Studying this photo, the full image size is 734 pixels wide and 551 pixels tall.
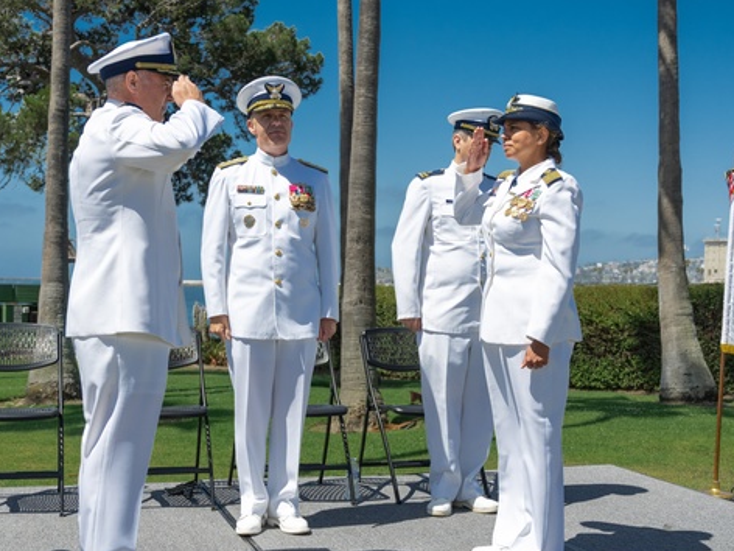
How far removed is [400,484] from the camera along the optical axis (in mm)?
6702

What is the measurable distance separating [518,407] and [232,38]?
57.2 ft

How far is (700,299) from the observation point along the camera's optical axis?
18.1 m

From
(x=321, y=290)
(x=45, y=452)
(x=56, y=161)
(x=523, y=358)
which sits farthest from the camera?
(x=56, y=161)

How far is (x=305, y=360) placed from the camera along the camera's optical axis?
5.31 meters

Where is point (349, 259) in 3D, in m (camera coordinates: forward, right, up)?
(11.41, -0.20, 0.18)

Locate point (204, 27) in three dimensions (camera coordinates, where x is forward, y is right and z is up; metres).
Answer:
(20.95, -3.27, 4.98)

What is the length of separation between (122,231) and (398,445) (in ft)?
24.2

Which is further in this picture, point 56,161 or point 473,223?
point 56,161

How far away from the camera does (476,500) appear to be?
19.0ft

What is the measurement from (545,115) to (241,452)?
224cm

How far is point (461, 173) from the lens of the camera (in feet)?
19.6

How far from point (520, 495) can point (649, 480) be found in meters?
2.55

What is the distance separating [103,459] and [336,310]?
2019 millimetres

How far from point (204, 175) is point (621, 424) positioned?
41.1ft

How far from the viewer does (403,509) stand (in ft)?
19.1

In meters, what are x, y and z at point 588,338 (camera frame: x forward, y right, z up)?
(18.25, 3.90, -1.12)

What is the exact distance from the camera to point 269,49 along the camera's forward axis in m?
21.4

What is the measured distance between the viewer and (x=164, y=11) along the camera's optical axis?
2032 centimetres

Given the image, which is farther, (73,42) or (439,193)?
(73,42)

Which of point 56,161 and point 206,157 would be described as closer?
point 56,161

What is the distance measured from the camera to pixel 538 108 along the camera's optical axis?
460 centimetres

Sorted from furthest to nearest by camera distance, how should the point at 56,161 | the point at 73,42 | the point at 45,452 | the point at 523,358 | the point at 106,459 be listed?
the point at 73,42
the point at 56,161
the point at 45,452
the point at 523,358
the point at 106,459
